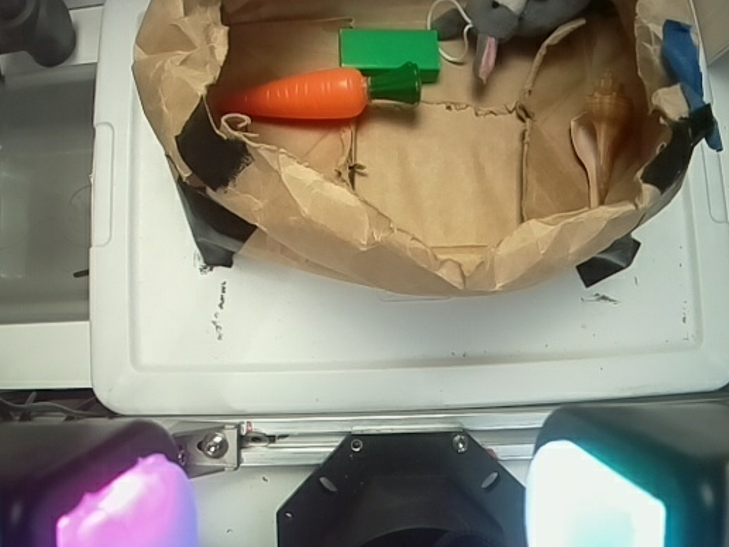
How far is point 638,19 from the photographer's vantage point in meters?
0.205

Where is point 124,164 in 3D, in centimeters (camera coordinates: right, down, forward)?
(-16.0, -7.4, 30.2)

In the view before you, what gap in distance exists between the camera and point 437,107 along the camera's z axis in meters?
0.300

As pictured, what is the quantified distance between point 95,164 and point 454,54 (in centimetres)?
25.1

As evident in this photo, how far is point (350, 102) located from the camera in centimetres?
27.7

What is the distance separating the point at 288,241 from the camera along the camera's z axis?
0.612 feet

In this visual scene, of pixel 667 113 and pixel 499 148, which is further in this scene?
pixel 499 148

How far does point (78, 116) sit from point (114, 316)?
0.155 m

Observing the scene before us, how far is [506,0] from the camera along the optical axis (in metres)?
0.265

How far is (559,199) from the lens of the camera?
0.294 m

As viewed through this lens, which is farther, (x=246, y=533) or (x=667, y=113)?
(x=246, y=533)

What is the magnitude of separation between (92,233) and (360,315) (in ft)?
0.613

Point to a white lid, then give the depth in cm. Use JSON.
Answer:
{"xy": [408, 350], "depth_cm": 28.7}

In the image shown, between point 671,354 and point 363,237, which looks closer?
point 363,237

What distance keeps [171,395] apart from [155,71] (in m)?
0.189

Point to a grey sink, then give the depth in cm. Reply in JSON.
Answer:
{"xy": [2, 207], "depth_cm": 33.6}

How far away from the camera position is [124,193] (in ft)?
0.983

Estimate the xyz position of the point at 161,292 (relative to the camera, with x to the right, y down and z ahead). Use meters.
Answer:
(-0.130, 0.012, 0.291)

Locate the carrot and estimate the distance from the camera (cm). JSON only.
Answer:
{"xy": [293, 96], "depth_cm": 27.9}

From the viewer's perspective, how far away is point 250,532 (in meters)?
0.278
